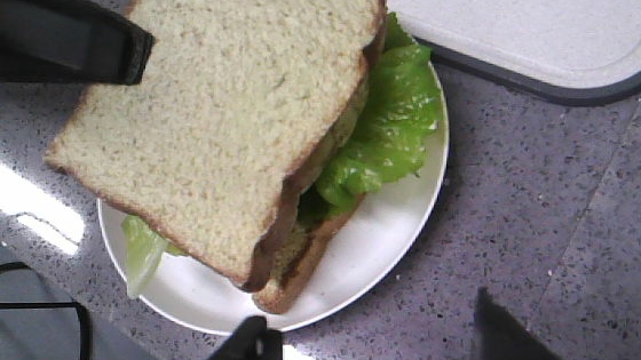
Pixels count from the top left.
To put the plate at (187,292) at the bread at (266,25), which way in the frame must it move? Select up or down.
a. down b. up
b. up
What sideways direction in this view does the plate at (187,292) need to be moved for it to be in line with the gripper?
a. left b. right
b. right
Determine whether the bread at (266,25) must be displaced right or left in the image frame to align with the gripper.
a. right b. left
a. right
